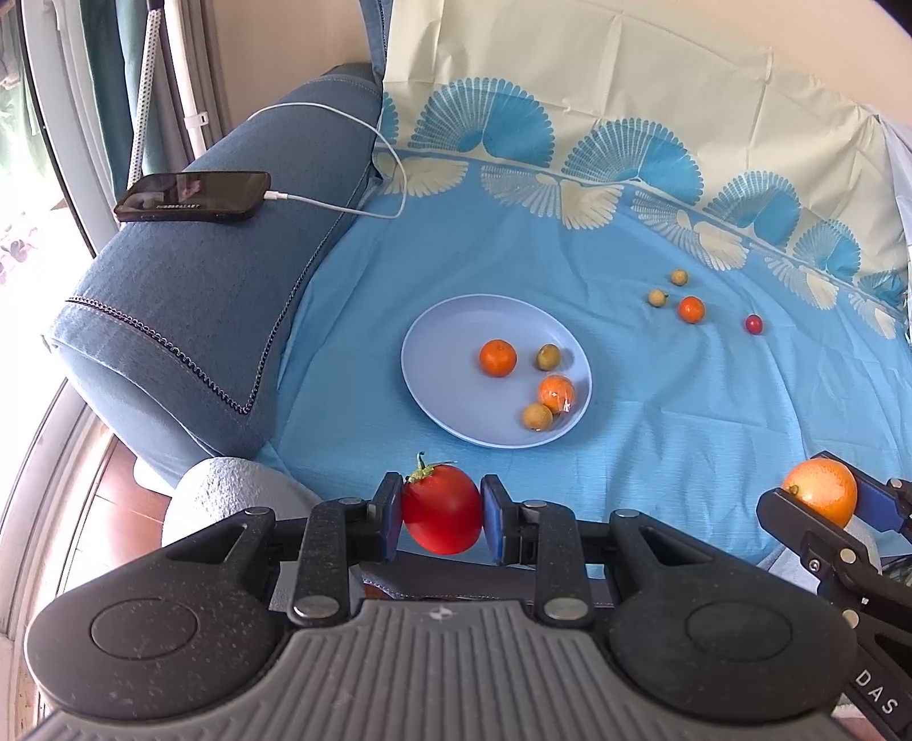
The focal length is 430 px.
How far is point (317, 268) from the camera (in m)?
0.50
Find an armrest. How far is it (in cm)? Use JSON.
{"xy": [172, 333], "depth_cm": 27.0}
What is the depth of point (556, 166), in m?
0.69
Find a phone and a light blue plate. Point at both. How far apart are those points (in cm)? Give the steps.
Phone: pixel (223, 194), depth ≈ 33.3 cm
Light blue plate: pixel (479, 407), depth ≈ 41.1 cm
Offset across the image ≈ 31.6 cm
Depth offset = 41.1 - 33.3 = 7.8 cm
Total distance = sqrt(offset across the image^2 + depth offset^2) = sqrt(31.6^2 + 7.8^2) = 32.5 cm
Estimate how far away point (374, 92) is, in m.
0.63
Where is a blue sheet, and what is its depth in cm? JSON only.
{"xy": [698, 418], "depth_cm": 42.9}
